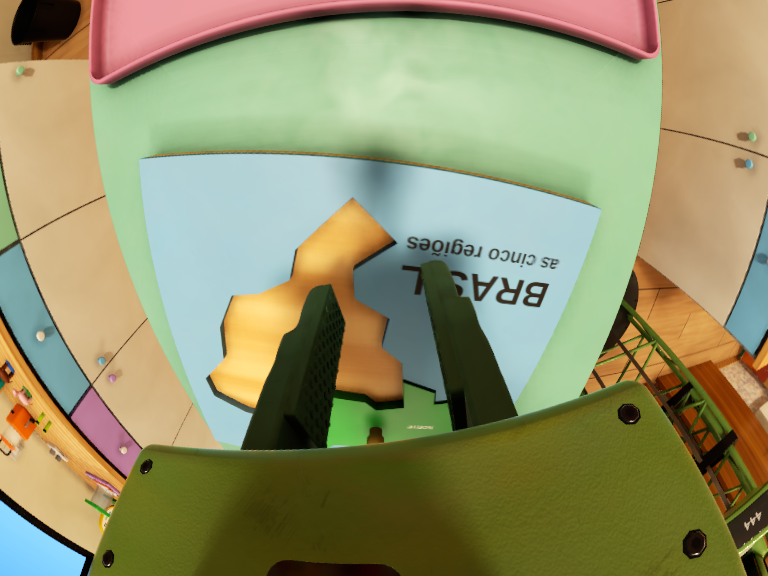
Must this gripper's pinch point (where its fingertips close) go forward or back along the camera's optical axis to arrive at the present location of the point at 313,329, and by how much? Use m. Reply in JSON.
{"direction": "back", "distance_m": 0.042}

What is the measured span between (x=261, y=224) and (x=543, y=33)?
0.707ft

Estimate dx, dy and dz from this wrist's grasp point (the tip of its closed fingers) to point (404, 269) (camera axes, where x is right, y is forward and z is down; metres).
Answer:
(0.014, 0.044, -0.009)

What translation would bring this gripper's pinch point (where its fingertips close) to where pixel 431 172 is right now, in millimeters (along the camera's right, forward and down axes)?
(27, 15, -60)

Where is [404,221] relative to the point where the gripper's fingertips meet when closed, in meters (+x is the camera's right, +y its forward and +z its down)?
(0.013, 0.029, -0.035)

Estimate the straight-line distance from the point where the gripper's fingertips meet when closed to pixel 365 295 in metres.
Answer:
0.056

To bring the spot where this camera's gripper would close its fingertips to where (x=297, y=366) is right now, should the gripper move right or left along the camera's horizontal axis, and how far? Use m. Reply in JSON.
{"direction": "left", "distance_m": 0.025}

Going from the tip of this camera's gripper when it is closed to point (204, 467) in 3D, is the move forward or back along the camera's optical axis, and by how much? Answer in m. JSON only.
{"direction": "back", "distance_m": 0.100}

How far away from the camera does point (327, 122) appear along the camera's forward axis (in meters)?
0.164

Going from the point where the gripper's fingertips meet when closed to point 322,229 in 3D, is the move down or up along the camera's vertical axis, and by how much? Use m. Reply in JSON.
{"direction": "up", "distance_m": 0.033}

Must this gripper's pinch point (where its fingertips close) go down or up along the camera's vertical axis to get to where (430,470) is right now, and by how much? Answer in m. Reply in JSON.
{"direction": "down", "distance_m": 0.029}

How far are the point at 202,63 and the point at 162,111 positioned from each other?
4.4 centimetres

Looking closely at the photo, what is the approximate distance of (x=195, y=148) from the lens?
0.167 m

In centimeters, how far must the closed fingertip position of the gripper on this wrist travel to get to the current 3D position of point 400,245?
4.5

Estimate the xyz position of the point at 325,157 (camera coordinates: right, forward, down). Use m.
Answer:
(-0.032, 0.157, -0.071)

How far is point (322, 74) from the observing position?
149 mm

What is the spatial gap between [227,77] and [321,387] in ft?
0.613

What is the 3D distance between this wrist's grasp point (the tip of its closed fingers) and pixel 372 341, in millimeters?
94

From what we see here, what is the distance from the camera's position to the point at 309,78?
0.150 m

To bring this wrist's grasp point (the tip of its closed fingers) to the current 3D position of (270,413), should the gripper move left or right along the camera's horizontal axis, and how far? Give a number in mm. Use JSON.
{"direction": "left", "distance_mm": 28}
